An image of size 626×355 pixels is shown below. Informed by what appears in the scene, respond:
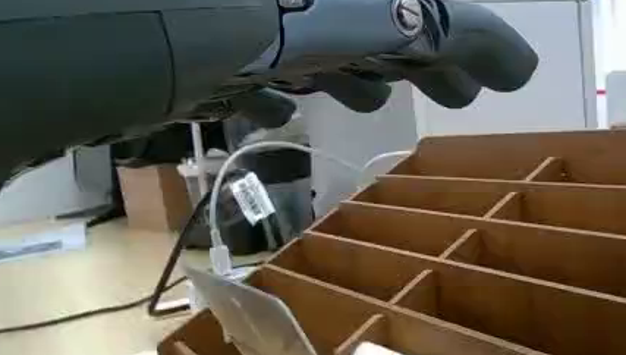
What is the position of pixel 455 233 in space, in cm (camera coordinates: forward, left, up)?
(24.4, -5.6, -2.2)

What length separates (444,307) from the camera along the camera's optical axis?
0.719 feet

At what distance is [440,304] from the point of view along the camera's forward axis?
22.1 cm

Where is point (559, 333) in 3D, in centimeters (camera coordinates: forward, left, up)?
(17.7, -7.3, -4.6)

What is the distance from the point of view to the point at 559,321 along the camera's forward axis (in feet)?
0.579

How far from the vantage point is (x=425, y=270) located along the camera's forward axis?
0.726ft

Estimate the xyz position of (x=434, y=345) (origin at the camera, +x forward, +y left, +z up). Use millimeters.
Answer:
(189, -38, -52)

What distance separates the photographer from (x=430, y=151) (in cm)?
31.9

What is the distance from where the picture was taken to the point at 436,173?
1.033 feet

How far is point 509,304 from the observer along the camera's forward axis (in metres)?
0.193

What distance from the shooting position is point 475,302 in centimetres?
20.5

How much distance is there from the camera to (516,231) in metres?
0.217
